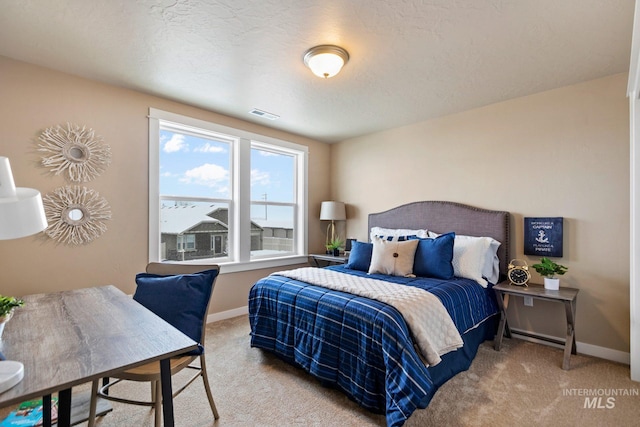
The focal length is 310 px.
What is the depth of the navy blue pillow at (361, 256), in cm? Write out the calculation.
Edges: (362, 241), (357, 270)
True size ≈ 31.2 cm
Size in pixels = sqrt((362 - 357)^2 + (270 - 241)^2) = 29 px
Distance from the camera = focal length * true size / size in pixels = 310 * 31.2 / 29 = 333.5 cm
